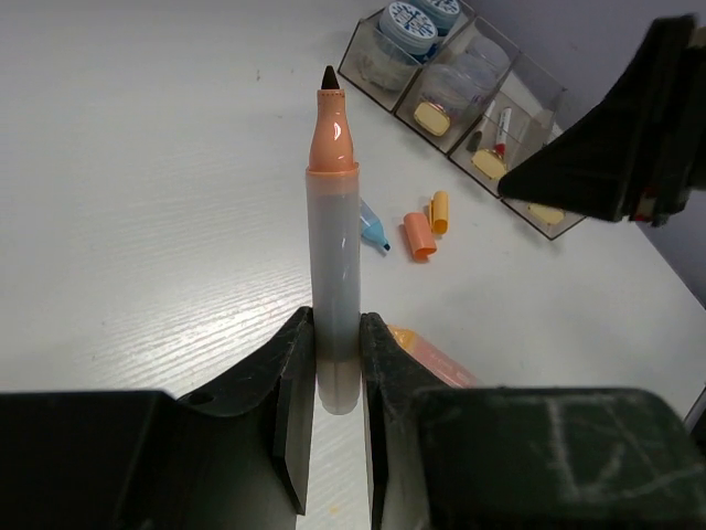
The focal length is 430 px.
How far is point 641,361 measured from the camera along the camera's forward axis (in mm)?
463

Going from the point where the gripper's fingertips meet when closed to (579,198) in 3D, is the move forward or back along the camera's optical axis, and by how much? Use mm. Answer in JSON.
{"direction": "forward", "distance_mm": 98}

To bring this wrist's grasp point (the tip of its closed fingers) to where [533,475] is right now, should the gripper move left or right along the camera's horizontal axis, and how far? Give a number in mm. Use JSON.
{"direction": "right", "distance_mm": 19}

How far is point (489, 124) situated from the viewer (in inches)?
17.88

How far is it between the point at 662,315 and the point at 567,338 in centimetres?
19.2

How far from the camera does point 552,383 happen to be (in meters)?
0.391

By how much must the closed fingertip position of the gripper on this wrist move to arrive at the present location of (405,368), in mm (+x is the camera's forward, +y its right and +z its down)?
(-58, 16, 4)

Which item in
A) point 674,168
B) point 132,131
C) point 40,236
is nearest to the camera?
point 674,168

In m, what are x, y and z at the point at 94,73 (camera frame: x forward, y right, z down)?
(0.344, -0.211, -0.159)

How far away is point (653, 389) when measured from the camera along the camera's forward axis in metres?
0.449

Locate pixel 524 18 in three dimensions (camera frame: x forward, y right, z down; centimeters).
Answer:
(70.6, 27.9, -41.8)

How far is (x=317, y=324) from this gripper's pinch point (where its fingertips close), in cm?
2.0

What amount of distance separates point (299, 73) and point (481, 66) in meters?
0.219

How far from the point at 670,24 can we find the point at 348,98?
319 mm

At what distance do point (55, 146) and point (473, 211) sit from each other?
1.239 feet

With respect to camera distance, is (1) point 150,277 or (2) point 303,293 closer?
(1) point 150,277

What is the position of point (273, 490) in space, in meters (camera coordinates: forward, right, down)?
(0.062, -0.012, 0.032)

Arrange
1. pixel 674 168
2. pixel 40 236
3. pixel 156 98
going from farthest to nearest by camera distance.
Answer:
1. pixel 156 98
2. pixel 40 236
3. pixel 674 168

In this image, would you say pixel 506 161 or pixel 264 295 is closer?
pixel 264 295

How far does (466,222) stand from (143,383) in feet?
1.094

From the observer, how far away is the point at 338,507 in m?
0.263

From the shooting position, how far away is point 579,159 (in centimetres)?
24.6

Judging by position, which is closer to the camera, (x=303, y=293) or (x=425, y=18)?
(x=303, y=293)

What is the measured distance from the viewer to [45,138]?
0.984 ft

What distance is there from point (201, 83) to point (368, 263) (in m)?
0.223

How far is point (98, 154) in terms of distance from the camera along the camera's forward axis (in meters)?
0.312

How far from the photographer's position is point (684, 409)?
454 mm
